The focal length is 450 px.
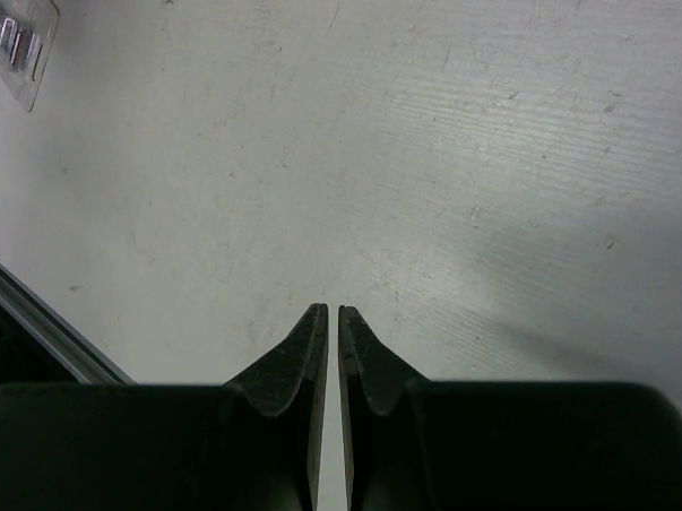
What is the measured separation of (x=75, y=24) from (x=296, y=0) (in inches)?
9.23

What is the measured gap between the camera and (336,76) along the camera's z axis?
23.0 cm

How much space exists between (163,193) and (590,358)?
0.279m

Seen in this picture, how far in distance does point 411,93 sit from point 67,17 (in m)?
0.328

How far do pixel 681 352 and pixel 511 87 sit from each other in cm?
12.0

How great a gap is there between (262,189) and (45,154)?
0.899 ft

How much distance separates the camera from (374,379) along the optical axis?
82mm

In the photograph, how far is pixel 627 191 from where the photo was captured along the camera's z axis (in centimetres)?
16.8

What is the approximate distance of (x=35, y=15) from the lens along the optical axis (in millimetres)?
388

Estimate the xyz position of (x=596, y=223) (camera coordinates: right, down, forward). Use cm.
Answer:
(10.0, -1.3, 17.4)

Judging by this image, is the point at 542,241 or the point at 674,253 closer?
the point at 674,253

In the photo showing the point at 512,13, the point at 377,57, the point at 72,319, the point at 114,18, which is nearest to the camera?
the point at 512,13

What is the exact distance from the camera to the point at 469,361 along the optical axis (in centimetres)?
20.7

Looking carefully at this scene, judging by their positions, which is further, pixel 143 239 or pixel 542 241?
pixel 143 239

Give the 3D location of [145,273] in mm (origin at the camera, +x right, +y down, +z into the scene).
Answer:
(-150, 13, 338)

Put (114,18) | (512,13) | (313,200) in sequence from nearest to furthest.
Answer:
(512,13), (313,200), (114,18)

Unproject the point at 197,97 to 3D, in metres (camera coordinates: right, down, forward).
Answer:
(-0.094, -0.104, 0.289)

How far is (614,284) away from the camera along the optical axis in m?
0.173

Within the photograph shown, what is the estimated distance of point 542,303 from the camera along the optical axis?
18.8cm

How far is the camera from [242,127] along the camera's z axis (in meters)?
0.269

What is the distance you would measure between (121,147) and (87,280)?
0.418 ft

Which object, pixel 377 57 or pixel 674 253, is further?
pixel 377 57

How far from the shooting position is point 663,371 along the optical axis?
167 mm
